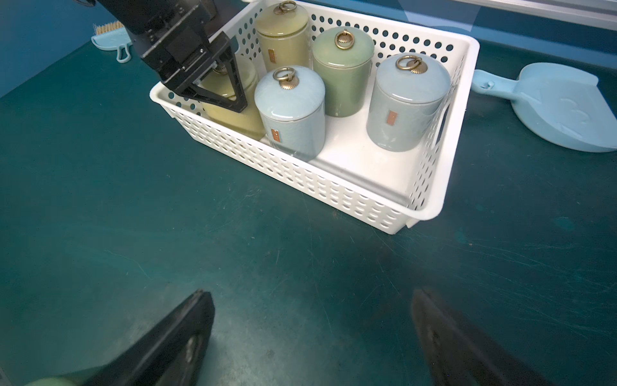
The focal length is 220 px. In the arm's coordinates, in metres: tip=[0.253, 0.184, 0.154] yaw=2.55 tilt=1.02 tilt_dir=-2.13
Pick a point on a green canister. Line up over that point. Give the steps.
Green canister: pixel (344, 47)
Going straight down, the gripper lands at: (320, 320)
Gap right in the image ≈ 0.035 m
Gap up in the image ≈ 0.269 m
Image right, in the arm's axes = (cos(yaw), sin(yaw)) = (cos(2.55), sin(2.55)) = (-0.830, 0.558)
Image up, in the arm's axes = (-sin(yaw), cos(yaw)) = (-0.558, -0.830)
Move = gap right × image right + gap up × image up = 0.035 × (-0.830, 0.558) + 0.269 × (-0.558, -0.830) = (-0.179, -0.204) m
Goal = tip + move = (0.253, 0.184) + (-0.179, -0.204) = (0.074, -0.020) m
Distance to move = √((-0.179)² + (-0.204)²) = 0.271 m
Already lined up (within 0.02 m)? 0.271 ≥ 0.02, so no
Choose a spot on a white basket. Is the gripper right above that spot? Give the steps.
White basket: pixel (386, 187)
Going straight down, the gripper lands at: (320, 320)
Gap right in the image ≈ 0.090 m
Gap up in the image ≈ 0.142 m
Image right, in the arm's axes = (cos(yaw), sin(yaw)) = (cos(2.55), sin(2.55)) = (-0.830, 0.558)
Image up, in the arm's axes = (-sin(yaw), cos(yaw)) = (-0.558, -0.830)
Move = gap right × image right + gap up × image up = 0.090 × (-0.830, 0.558) + 0.142 × (-0.558, -0.830) = (-0.154, -0.068) m
Goal = tip + move = (0.253, 0.184) + (-0.154, -0.068) = (0.099, 0.116) m
Distance to move = √((-0.154)² + (-0.068)²) = 0.168 m
Lined up (within 0.02 m)? 0.168 ≥ 0.02, so no
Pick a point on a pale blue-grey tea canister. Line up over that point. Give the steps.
Pale blue-grey tea canister: pixel (412, 79)
Going straight down, the gripper lands at: (320, 320)
Gap right in the image ≈ 0.107 m
Gap up in the image ≈ 0.213 m
Image right, in the arm's axes = (cos(yaw), sin(yaw)) = (cos(2.55), sin(2.55)) = (-0.830, 0.558)
Image up, in the arm's axes = (-sin(yaw), cos(yaw)) = (-0.558, -0.830)
Move = gap right × image right + gap up × image up = 0.107 × (-0.830, 0.558) + 0.213 × (-0.558, -0.830) = (-0.208, -0.117) m
Goal = tip + move = (0.253, 0.184) + (-0.208, -0.117) = (0.045, 0.067) m
Distance to move = √((-0.208)² + (-0.117)²) = 0.239 m
Already lined up (within 0.02 m)? 0.239 ≥ 0.02, so no
